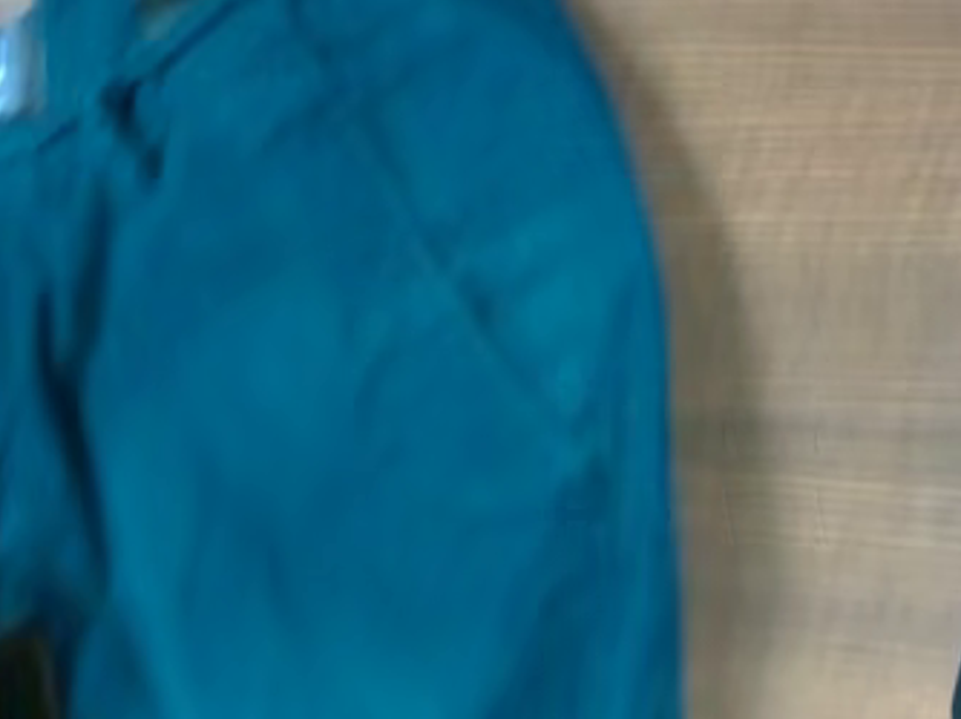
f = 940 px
Operator: The dark garment near (165, 369), left of the hand or right of it? Reply in plain English.
Robot: Left.
Operator: Quick check: fingertips to the dark garment near (165, 369), along the approach axis, how far? Use cm. Reply in plain English.
Robot: 18.2cm along the approach axis.
